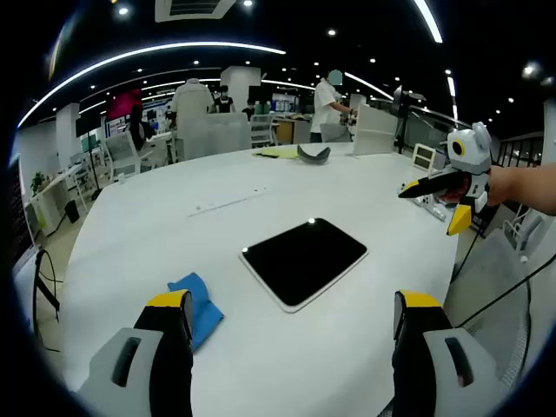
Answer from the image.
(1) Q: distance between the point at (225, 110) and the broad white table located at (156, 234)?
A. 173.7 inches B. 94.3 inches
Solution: A
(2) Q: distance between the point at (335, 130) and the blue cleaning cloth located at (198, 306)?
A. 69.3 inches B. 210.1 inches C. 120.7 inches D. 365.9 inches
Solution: A
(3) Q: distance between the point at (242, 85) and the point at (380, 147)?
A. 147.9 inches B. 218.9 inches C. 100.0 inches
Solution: B
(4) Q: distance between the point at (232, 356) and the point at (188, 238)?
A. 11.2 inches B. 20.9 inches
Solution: A
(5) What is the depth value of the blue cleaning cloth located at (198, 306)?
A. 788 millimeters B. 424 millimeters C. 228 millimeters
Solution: C
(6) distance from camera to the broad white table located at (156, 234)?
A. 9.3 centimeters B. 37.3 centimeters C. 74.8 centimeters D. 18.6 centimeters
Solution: B
